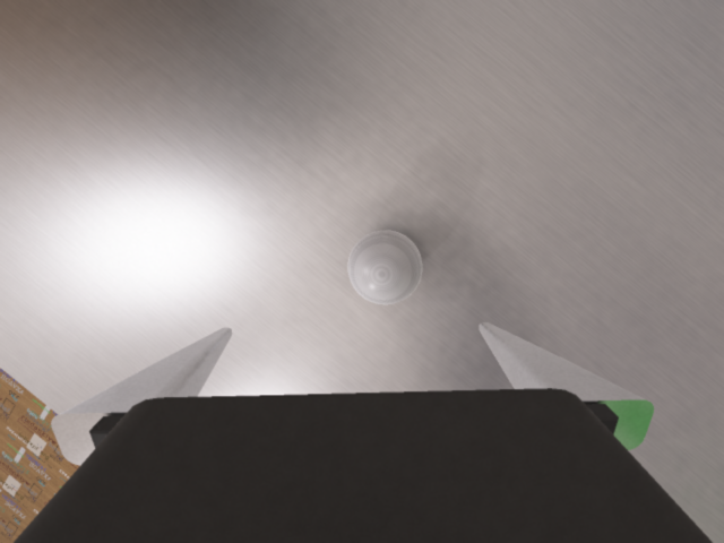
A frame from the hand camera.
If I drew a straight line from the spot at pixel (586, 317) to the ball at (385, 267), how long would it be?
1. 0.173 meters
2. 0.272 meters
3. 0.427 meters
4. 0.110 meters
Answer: 1. 0.173 meters
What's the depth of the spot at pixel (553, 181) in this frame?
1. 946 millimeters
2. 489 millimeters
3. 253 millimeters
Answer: 3. 253 millimeters
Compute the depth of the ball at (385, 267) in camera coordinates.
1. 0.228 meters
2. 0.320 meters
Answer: 1. 0.228 meters
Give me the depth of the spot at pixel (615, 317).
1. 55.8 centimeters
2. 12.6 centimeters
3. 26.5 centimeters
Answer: 3. 26.5 centimeters
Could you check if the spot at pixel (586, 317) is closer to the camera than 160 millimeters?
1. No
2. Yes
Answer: 1. No
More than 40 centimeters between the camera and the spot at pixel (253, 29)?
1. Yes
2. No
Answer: 2. No
